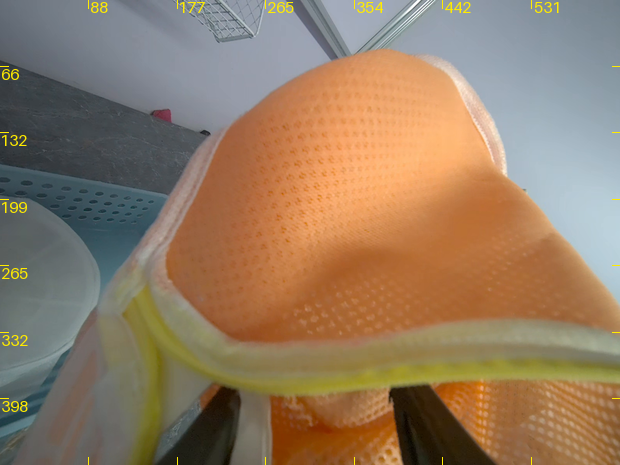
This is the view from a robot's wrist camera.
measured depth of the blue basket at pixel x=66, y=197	31 centimetres.
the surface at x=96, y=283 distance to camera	30 centimetres.
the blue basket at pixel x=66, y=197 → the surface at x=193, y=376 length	34 centimetres.
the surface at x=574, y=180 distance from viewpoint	54 centimetres.
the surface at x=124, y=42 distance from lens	44 centimetres.
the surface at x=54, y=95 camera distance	41 centimetres.
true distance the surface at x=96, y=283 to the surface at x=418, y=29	84 centimetres.
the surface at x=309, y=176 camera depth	9 centimetres.
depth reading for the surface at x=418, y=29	66 centimetres.
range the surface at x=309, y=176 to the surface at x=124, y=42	54 centimetres.
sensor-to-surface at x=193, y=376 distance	7 centimetres.
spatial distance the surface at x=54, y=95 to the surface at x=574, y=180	97 centimetres.
